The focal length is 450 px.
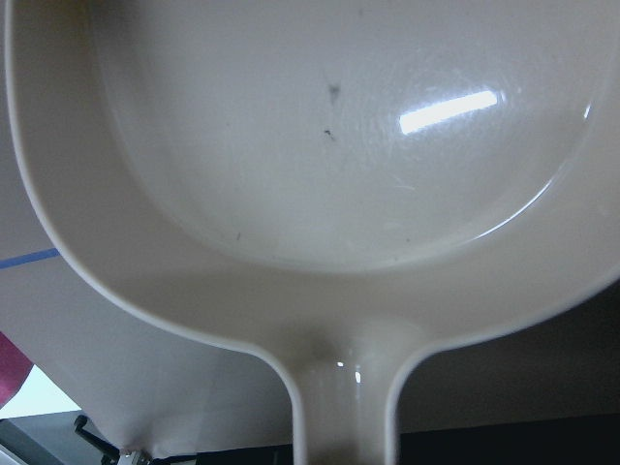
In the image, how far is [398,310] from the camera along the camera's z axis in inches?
6.47

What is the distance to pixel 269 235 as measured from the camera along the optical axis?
18.4 cm

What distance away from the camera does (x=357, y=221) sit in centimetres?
18.1

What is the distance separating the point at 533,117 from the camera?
16.9 cm

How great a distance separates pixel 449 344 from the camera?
14.3 centimetres

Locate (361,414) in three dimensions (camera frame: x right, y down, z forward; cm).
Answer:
(1.7, 6.0, 15.0)

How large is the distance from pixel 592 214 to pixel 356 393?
100mm

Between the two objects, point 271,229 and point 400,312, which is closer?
point 400,312

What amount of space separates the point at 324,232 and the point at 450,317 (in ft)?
0.193

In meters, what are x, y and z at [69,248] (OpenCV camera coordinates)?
(-0.081, 0.005, 0.152)

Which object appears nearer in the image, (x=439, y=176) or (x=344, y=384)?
(x=344, y=384)

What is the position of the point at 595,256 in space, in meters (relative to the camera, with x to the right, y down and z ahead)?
(0.093, 0.007, 0.146)

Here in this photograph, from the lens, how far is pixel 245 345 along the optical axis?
0.496ft

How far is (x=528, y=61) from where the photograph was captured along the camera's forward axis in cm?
16.4

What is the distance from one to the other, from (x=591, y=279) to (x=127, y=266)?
0.156 metres

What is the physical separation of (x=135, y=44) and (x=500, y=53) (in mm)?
137

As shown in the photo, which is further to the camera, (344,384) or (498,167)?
(498,167)

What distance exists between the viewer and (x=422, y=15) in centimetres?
16.2

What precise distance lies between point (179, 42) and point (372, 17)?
7.3 cm

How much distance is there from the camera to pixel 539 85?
166 millimetres

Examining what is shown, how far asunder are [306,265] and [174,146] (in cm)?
7.2
